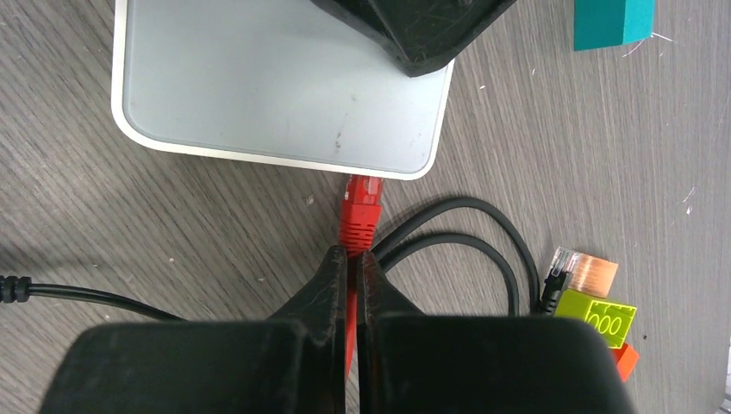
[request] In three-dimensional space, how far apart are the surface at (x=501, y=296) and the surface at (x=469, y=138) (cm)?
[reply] 9.9 cm
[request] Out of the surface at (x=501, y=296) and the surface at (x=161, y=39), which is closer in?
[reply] the surface at (x=161, y=39)
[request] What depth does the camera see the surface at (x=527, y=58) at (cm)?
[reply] 18.3 cm
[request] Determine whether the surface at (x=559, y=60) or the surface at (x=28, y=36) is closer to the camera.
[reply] the surface at (x=28, y=36)
